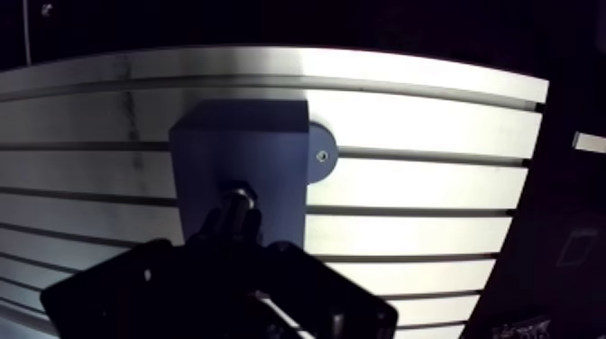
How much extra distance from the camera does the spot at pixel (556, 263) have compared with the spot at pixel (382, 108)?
about 133.4 cm
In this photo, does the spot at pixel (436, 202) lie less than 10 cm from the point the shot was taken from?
no
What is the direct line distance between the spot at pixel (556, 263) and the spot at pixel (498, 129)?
about 197.3 cm
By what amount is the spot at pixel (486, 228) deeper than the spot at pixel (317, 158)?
about 3.8 cm
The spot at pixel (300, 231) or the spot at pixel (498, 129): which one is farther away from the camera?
the spot at pixel (498, 129)
